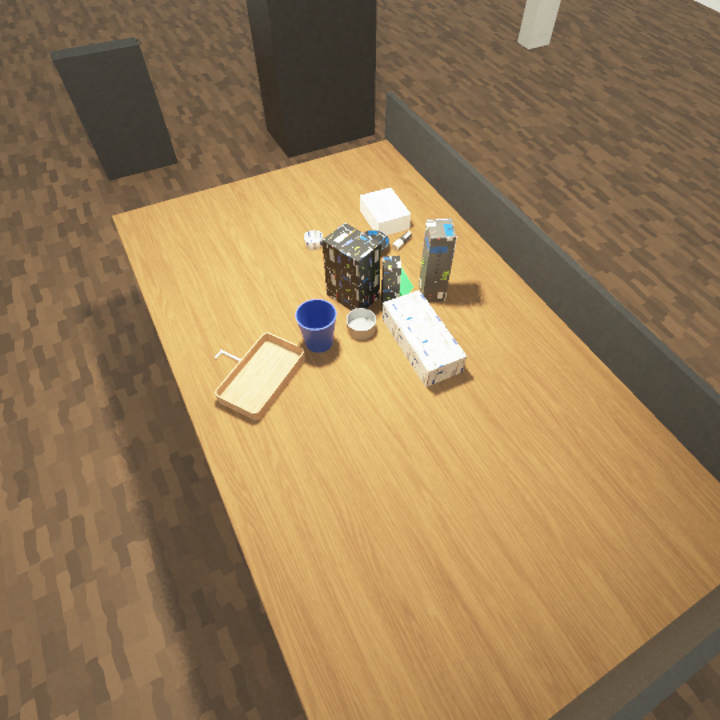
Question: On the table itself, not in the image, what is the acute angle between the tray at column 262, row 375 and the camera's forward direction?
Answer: about 29°

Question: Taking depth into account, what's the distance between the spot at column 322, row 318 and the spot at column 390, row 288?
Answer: about 0.178m

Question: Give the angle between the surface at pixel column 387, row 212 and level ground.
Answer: about 1°

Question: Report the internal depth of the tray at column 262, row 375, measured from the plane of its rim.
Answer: about 0.027m

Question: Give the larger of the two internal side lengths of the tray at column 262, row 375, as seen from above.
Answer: about 0.192m

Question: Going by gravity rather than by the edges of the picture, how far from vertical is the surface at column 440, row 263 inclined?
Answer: about 0°

